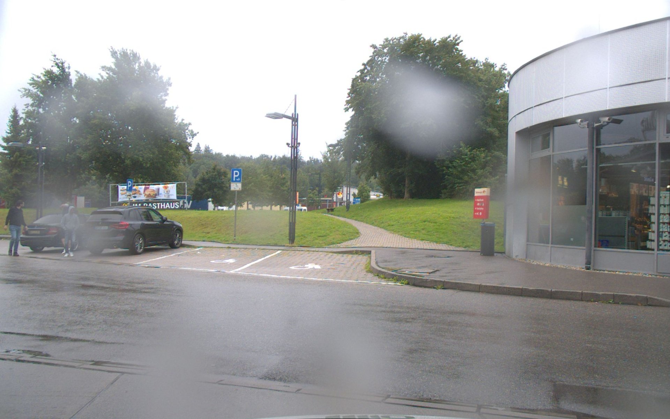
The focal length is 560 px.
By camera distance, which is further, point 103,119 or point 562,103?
point 103,119

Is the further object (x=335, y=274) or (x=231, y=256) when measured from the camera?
(x=231, y=256)

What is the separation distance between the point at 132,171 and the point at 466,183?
31.4 meters

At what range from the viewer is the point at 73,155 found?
5288cm

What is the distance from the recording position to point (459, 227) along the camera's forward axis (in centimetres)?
2798

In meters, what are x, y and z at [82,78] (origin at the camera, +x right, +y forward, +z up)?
(-22.23, 48.53, 10.50)

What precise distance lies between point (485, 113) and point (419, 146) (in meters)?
8.62

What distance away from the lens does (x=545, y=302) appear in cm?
960

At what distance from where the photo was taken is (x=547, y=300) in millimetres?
9905

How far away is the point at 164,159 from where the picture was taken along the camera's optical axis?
5364 cm

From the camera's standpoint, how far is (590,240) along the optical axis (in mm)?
13790

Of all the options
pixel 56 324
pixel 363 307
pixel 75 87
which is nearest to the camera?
pixel 56 324

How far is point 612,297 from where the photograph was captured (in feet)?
31.6

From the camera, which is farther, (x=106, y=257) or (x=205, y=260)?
(x=106, y=257)

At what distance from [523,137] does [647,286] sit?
24.1 ft

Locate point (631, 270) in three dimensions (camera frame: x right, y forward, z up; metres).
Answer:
(6.81, 13.19, -1.44)

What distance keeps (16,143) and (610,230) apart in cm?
4683

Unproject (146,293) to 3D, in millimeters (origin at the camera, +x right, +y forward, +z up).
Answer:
(-3602, 10457, -1549)

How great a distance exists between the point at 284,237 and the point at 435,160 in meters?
27.4

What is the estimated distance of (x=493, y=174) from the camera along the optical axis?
136ft

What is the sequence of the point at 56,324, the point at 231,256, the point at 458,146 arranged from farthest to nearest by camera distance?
the point at 458,146
the point at 231,256
the point at 56,324

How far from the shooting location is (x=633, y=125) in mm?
15159

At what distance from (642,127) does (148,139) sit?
45.6 m
